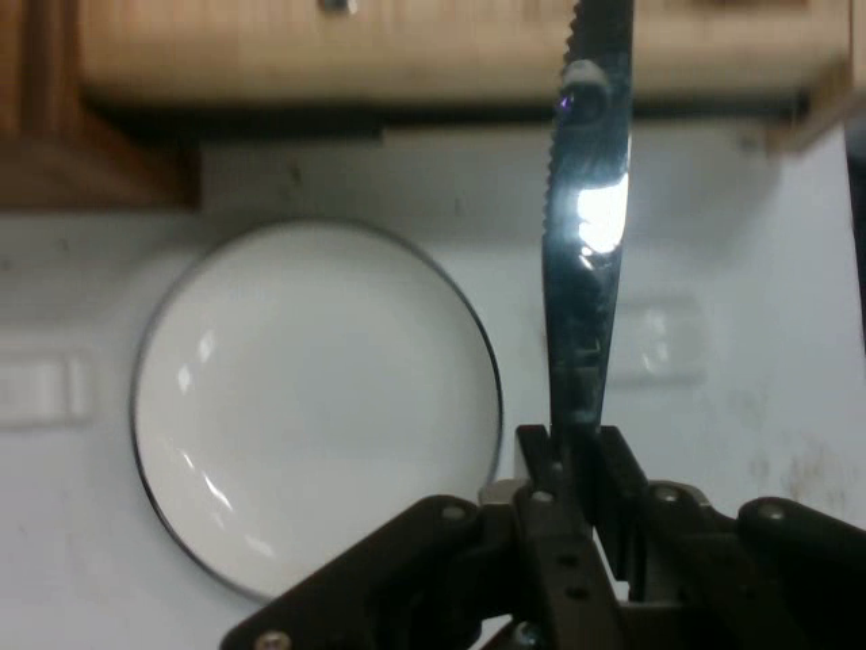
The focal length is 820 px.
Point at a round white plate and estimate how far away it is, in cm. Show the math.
Location: (317, 386)
Endpoints: (143, 474), (471, 310)
Span in pixels = √((471 - 143)² + (474 - 310)²) = 367 px
Physical span ≈ 17.6 cm
Distance from the camera = focal length × physical span / span in pixels = 820 × 17.6 / 367 = 39.3 cm
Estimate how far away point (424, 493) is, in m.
0.401
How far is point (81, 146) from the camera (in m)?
0.326
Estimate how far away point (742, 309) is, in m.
0.396
